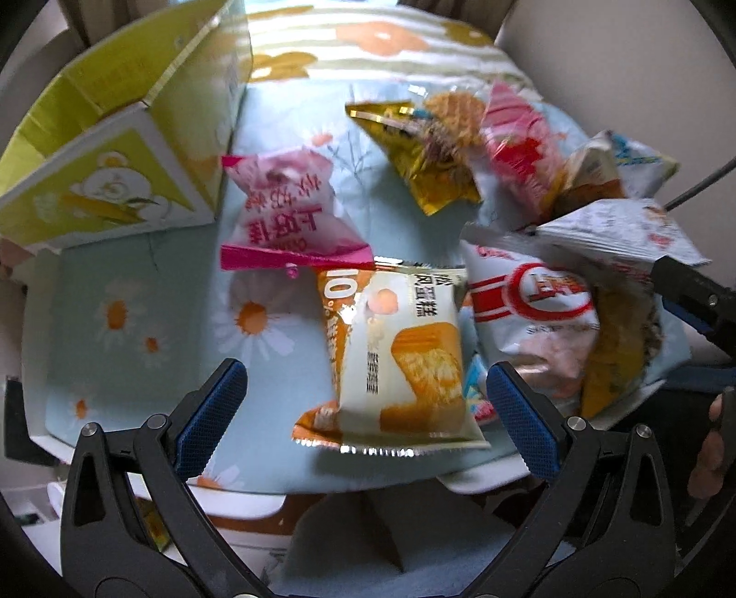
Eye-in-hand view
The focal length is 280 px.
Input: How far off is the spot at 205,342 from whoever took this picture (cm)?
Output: 18.3 cm
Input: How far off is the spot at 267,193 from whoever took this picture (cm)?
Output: 18.2 cm
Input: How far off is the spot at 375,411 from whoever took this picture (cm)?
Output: 13.0 cm
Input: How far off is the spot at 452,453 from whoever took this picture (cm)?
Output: 17.1 cm
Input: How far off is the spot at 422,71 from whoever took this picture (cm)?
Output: 67.0 cm
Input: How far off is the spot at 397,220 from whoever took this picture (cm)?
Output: 23.7 cm
